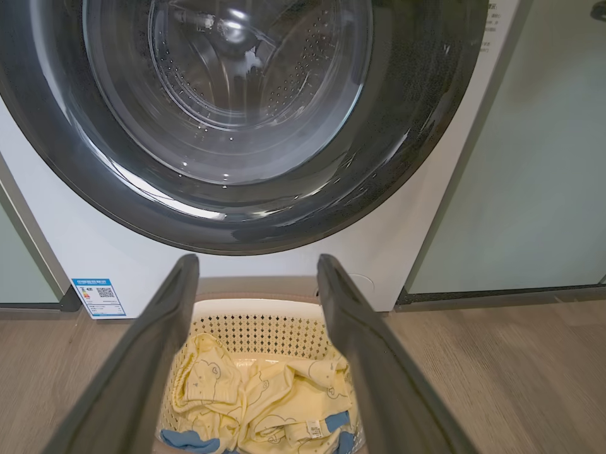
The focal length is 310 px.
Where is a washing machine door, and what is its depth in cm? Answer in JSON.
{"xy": [235, 227], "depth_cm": 42.3}
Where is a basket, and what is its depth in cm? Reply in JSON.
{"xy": [261, 308], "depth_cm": 51.5}
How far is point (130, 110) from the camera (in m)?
0.373
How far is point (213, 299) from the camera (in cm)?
50.6
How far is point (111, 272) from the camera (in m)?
0.528
